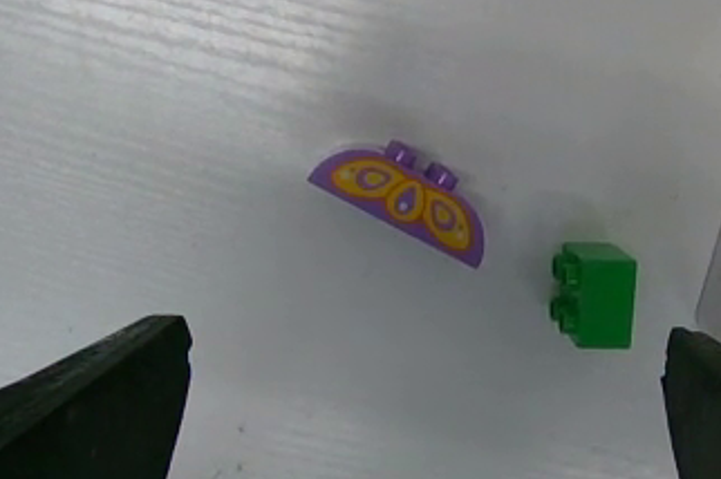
Mirror the photo across its vertical centre line. From the green lego at (594, 305), which way is the purple lego at (379, 182) now, right or left?
(A) left
(B) right
B
If a grasp were aimed at the exact centre of this view, on which side of the gripper would the green lego at (594, 305) be, left or right?
(A) right
(B) left
A
